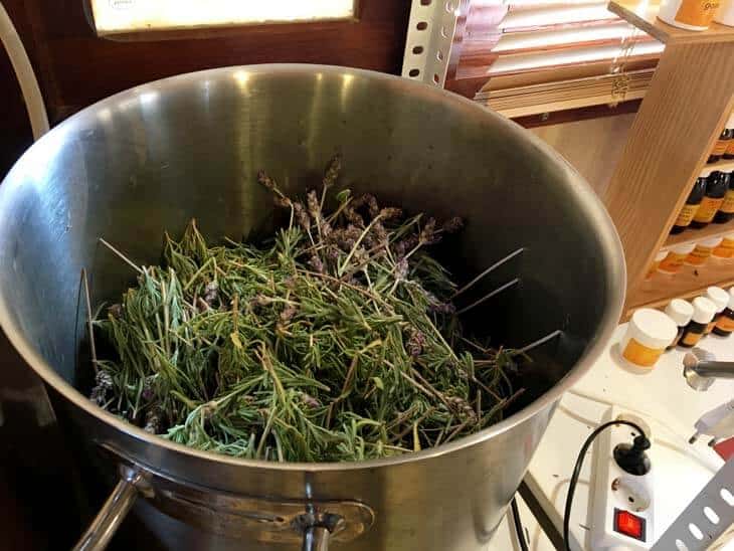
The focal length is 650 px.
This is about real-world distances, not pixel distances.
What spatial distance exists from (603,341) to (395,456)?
0.19 metres

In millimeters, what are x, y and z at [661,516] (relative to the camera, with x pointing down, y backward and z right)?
(284, -764, 346)

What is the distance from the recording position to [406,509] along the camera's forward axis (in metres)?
0.42

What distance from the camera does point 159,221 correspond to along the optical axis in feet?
2.33

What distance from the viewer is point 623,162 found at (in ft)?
3.34

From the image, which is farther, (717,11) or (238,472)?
(717,11)

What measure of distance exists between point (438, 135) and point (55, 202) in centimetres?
39

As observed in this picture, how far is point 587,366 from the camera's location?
0.44 metres

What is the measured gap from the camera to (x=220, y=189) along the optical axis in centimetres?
73

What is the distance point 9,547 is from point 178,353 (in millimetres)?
217

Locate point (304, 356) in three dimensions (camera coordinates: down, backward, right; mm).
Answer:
(74, -595, -58)

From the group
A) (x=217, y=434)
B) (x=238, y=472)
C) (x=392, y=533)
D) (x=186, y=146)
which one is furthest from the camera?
(x=186, y=146)

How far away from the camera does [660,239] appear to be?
3.23ft

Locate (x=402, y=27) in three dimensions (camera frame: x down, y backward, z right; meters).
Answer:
(-0.30, -0.79, 0.04)

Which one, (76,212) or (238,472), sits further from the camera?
(76,212)

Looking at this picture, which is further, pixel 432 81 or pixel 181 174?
pixel 432 81

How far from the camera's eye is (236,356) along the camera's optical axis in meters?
0.57

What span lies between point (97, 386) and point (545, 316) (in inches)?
17.2

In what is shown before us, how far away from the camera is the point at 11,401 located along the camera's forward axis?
0.62 metres

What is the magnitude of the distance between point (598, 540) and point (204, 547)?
0.47 metres

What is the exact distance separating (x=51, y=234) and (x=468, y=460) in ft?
1.34

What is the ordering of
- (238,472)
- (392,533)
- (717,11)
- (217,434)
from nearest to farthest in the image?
(238,472) → (392,533) → (217,434) → (717,11)

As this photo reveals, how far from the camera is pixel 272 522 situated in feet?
1.35
